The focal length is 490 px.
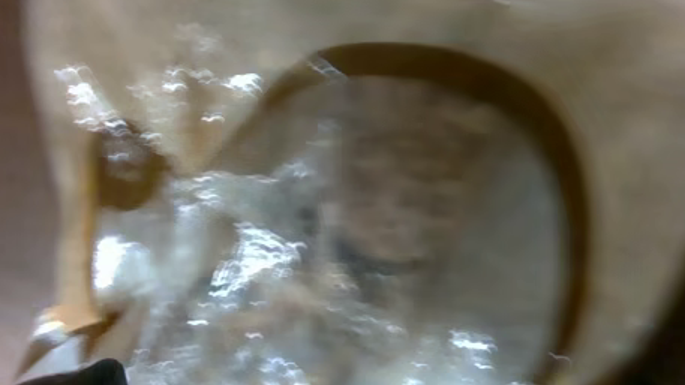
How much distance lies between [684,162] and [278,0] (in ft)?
0.315

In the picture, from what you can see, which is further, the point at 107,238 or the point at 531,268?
the point at 107,238

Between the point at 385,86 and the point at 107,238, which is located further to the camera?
the point at 107,238

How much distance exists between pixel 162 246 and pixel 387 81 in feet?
0.266

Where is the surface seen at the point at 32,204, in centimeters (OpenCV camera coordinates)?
(-13.1, 0.5, 20.9)

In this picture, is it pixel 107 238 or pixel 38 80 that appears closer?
pixel 107 238

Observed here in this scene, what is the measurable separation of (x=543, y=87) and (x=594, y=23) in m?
0.014

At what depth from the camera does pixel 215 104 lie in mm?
134

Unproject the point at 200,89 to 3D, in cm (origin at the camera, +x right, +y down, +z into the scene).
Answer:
(-3.9, -2.9, 13.7)

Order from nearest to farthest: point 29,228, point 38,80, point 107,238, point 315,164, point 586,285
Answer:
1. point 586,285
2. point 315,164
3. point 107,238
4. point 38,80
5. point 29,228

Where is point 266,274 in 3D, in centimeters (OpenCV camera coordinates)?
(-2.0, 2.1, 12.6)

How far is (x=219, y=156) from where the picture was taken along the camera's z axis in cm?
13.3

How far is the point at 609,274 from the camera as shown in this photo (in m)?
0.094

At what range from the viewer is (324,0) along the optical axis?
0.381ft

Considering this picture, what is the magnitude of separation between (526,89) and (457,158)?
2.0 cm

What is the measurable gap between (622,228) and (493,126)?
32 mm

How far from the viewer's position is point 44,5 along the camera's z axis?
0.179 metres

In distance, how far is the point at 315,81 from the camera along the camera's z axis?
0.387ft

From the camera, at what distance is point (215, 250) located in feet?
0.439

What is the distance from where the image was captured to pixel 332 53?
11.6 cm

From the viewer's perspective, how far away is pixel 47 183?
0.199 meters

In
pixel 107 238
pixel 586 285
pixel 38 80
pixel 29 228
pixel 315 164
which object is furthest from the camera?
pixel 29 228
